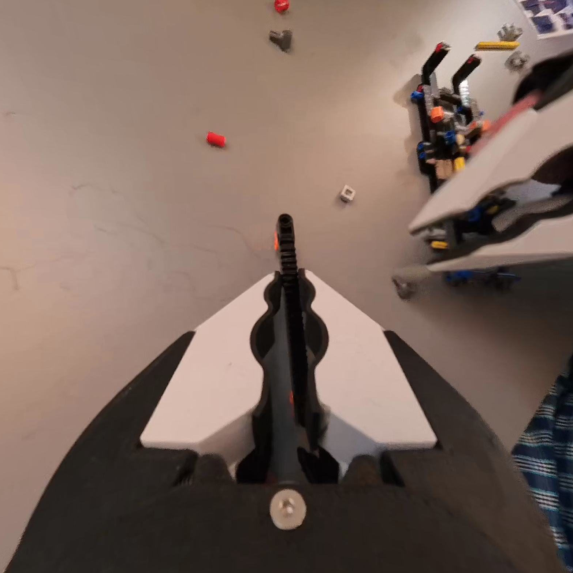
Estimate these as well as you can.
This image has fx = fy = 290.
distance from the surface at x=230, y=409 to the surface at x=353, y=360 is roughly 4 cm
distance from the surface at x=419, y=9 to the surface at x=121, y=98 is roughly 29 cm
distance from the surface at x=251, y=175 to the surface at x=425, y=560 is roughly 18 cm
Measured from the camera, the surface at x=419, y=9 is 29 cm away.
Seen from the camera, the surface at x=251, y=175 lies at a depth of 18 cm.
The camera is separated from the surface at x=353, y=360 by 8 cm.
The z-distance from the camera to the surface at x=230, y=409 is 7 cm.
